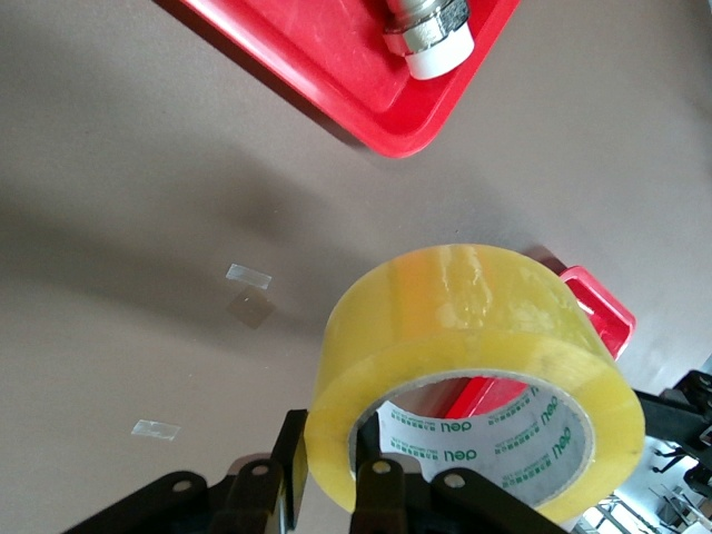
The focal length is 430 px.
Which is the far one, the spot at pixel (631, 118) or the spot at pixel (361, 384)? Return JSON.
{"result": "spot at pixel (631, 118)"}
how far away is the spot at pixel (361, 384) from the spot at pixel (37, 19)
[cm] Return JSON.
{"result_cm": 21}
How far away does the spot at pixel (401, 497) sit from the point where this was shot? [cm] Return JSON.
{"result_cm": 10}
Between the spot at pixel (680, 56) and the spot at pixel (645, 176), what's the distance? [cm] Return JSON.
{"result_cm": 13}
